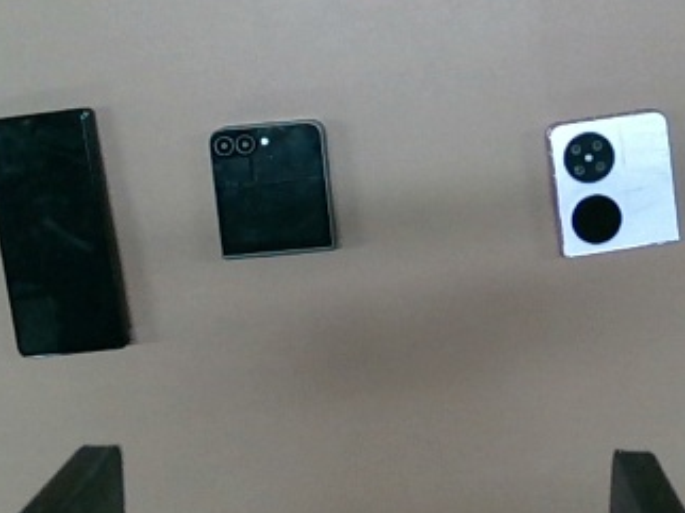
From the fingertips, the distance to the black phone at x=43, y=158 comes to 0.427 metres.
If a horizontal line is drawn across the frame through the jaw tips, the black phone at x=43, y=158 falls above it.
